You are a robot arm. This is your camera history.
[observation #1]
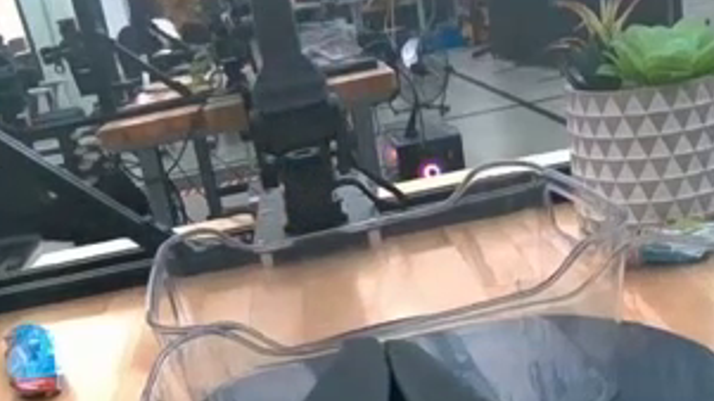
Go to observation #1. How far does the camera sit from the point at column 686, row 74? about 60.1cm
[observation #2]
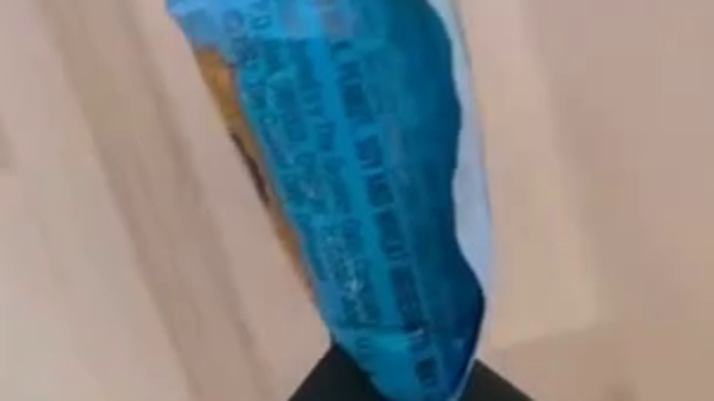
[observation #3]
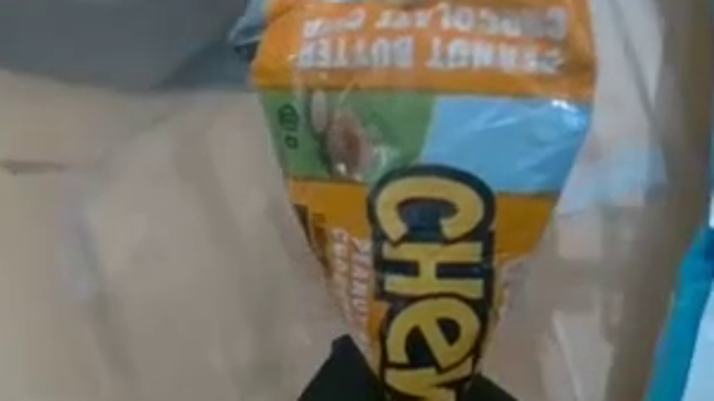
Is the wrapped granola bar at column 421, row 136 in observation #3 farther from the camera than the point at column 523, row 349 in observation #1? nope
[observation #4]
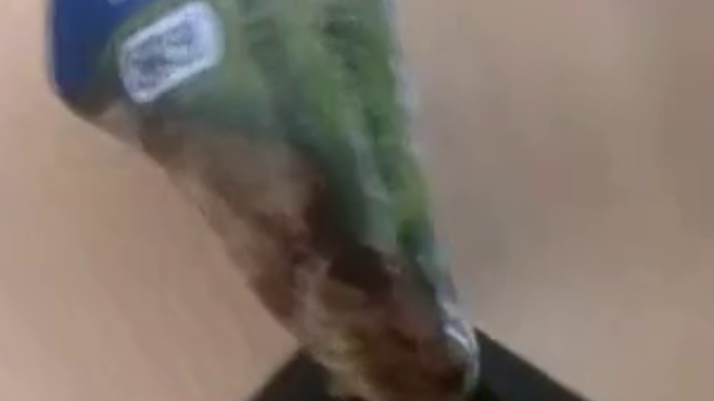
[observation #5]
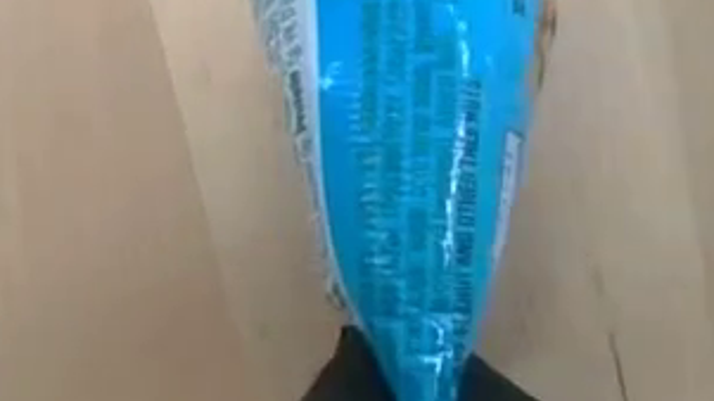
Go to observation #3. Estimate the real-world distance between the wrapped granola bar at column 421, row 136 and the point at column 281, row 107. about 1.4cm
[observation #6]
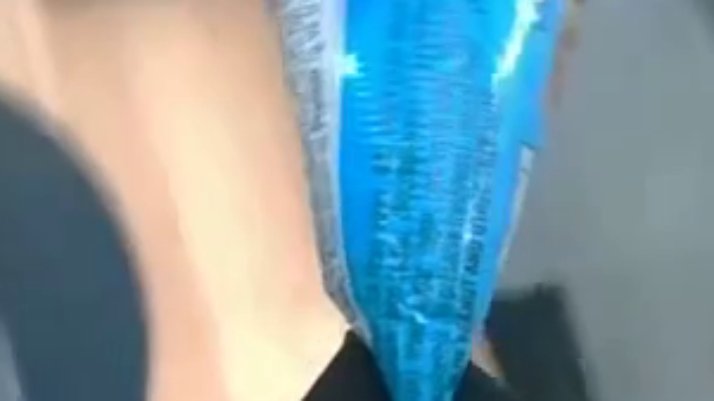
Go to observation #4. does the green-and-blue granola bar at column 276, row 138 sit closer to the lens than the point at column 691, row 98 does yep
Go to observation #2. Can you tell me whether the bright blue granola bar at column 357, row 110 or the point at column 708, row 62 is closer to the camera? the bright blue granola bar at column 357, row 110
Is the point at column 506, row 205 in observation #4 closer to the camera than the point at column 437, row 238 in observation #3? nope
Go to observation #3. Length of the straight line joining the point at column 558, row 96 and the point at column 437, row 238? about 1.7cm
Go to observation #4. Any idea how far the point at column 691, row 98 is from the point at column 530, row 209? about 2.7cm
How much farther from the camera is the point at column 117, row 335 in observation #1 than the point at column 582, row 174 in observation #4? 53.6cm
